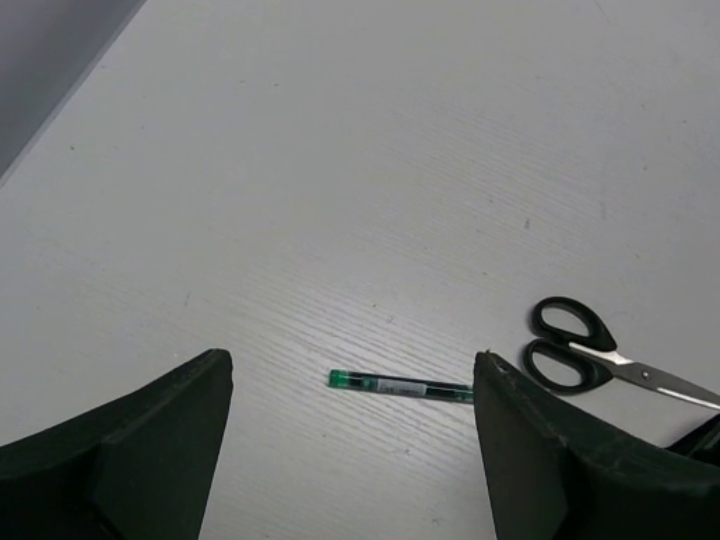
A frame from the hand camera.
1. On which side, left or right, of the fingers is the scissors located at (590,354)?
Right.
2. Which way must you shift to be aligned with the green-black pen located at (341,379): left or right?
Left.
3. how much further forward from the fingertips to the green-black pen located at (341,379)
3.6 in.
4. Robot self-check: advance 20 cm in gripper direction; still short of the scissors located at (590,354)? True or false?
False.
